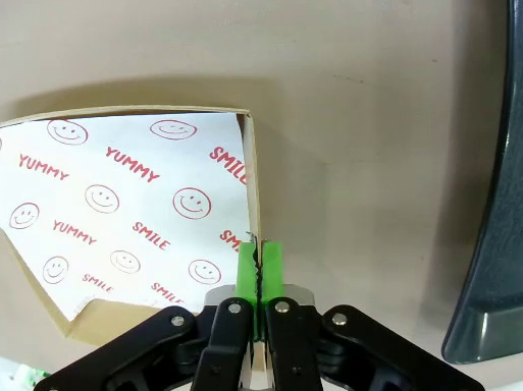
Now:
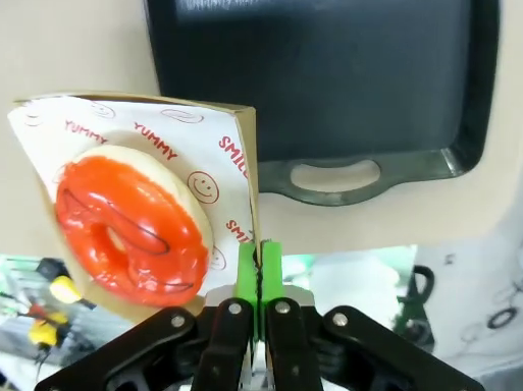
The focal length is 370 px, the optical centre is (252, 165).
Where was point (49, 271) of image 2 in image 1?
hidden
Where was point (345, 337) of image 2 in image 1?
on the gripper
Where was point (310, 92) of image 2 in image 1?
out of view
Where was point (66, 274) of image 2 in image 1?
hidden
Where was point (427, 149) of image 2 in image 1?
out of view
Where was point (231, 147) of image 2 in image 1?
moved
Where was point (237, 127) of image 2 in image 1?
moved
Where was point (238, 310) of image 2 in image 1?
on the gripper
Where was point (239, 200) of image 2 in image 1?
moved
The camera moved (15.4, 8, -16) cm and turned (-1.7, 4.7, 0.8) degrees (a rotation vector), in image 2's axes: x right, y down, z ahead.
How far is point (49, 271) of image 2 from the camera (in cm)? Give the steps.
In image 1: hidden, so can't triangulate
Depth by eye ≈ 64.4 cm
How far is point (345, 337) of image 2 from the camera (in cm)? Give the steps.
In image 1: it moves with the camera, so can't triangulate
Depth by eye ≈ 9.1 cm
